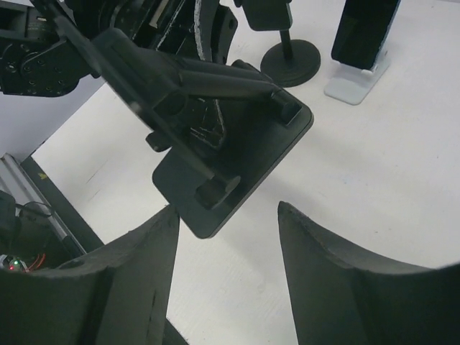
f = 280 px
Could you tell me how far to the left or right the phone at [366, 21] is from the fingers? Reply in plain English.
Around 19.0 cm right.
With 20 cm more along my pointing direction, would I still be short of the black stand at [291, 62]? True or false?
True
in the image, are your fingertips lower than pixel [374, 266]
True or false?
False.
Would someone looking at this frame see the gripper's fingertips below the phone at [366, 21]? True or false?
True.
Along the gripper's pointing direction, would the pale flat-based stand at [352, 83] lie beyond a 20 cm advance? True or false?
True
